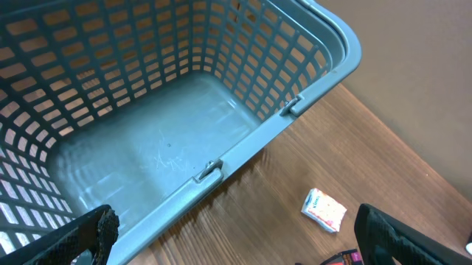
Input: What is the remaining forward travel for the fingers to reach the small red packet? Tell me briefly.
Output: Close to 26.2 centimeters.
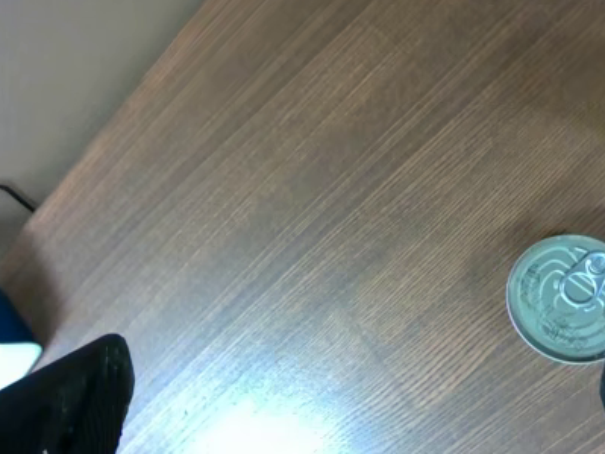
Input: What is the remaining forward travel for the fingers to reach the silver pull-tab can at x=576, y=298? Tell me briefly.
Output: Close to 16.5 centimeters.
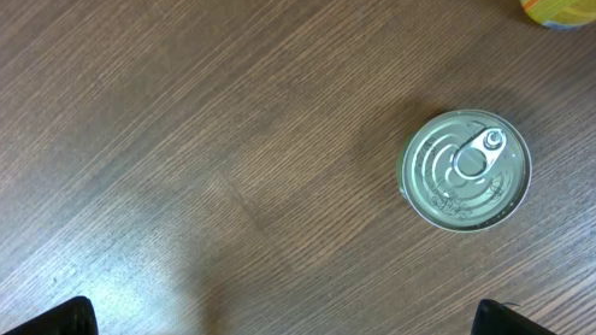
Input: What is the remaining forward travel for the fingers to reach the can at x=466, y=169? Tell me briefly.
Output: Close to 14.9 centimeters.
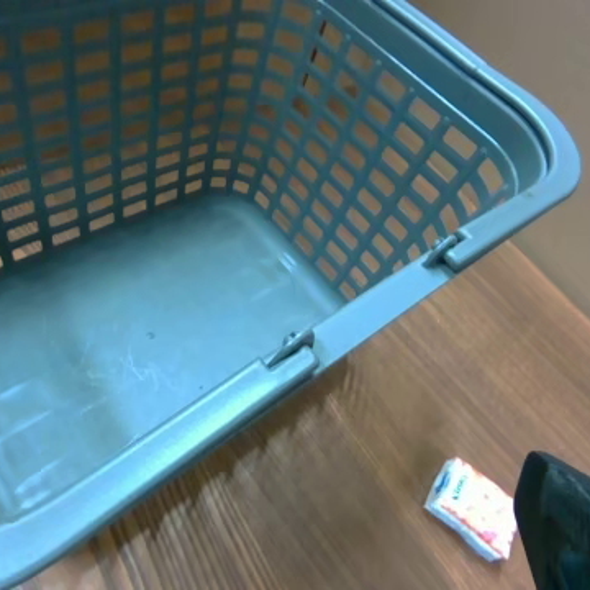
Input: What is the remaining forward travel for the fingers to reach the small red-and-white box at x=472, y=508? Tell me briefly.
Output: Close to 24.9 centimeters.
